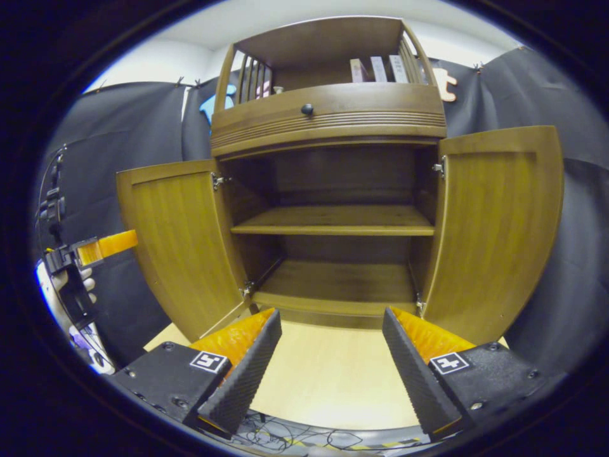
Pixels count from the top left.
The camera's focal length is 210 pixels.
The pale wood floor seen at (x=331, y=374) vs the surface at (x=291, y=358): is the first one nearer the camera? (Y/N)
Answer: Y
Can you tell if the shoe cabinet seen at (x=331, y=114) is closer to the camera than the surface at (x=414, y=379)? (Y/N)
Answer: N
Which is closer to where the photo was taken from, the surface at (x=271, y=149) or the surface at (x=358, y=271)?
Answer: That would be the surface at (x=271, y=149).
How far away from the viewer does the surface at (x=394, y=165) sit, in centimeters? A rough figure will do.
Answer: 59 cm from the camera.
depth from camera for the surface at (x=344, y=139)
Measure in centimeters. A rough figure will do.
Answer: 36 cm from the camera.
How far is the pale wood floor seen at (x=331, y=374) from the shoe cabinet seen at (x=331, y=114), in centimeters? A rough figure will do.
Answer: Somewhere around 69 cm.
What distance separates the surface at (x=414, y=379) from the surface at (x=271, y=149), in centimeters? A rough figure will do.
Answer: It's about 47 cm.
